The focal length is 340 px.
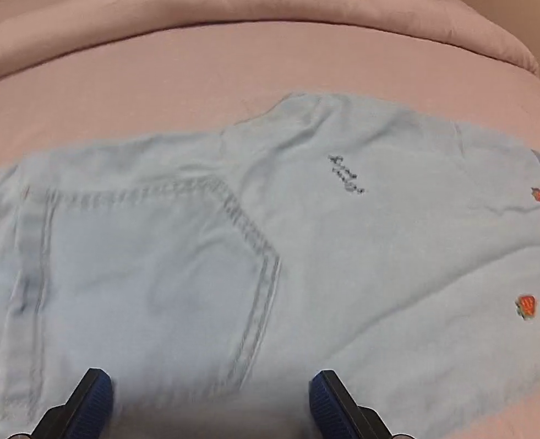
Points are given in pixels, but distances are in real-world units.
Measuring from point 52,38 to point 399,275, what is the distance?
47.7 cm

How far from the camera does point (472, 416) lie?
8.9 cm

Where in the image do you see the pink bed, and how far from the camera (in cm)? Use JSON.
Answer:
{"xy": [216, 74], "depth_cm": 26.8}

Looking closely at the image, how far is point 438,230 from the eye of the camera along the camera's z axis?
15.1 cm

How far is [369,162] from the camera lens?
6.97 inches

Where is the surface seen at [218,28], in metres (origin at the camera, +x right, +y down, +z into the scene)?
(-0.055, -0.256, 0.397)

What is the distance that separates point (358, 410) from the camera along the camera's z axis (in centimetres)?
8.0

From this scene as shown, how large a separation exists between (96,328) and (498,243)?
7.58 inches

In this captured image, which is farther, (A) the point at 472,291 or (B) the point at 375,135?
(B) the point at 375,135

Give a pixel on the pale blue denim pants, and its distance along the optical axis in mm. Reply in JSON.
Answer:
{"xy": [160, 251], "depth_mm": 124}

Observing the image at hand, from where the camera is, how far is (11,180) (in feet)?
0.483

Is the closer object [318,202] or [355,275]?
[355,275]

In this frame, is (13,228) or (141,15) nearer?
(13,228)

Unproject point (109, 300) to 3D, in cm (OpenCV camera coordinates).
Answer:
(-5.6, 2.7, 10.7)

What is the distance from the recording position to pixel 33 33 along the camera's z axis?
32.6 cm

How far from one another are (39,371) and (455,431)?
14.4 centimetres

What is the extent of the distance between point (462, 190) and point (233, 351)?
0.160m

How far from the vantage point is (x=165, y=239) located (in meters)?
0.128

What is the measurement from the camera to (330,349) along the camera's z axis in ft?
0.339
